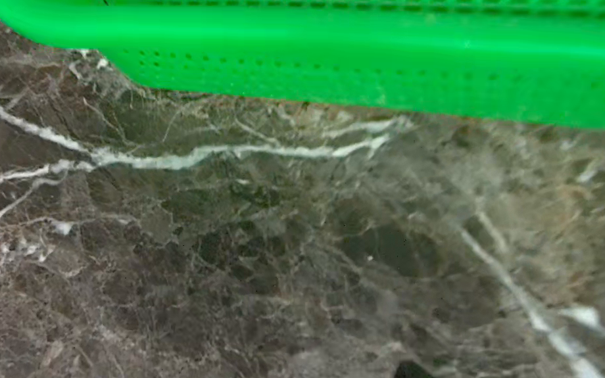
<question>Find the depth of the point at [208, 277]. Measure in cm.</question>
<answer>About 20.5 cm</answer>
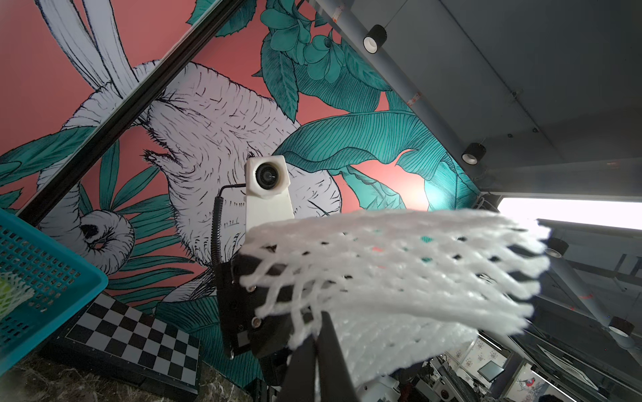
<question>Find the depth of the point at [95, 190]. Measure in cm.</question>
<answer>About 60.8 cm</answer>
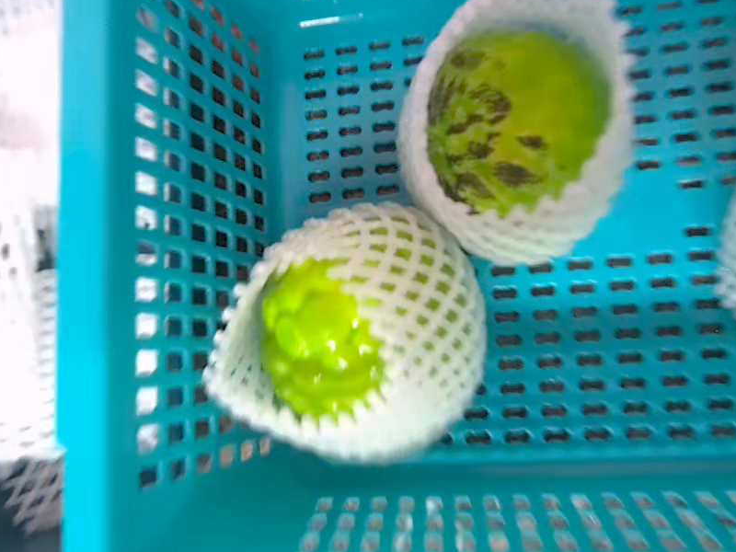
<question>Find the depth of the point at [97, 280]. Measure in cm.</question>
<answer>About 17.1 cm</answer>
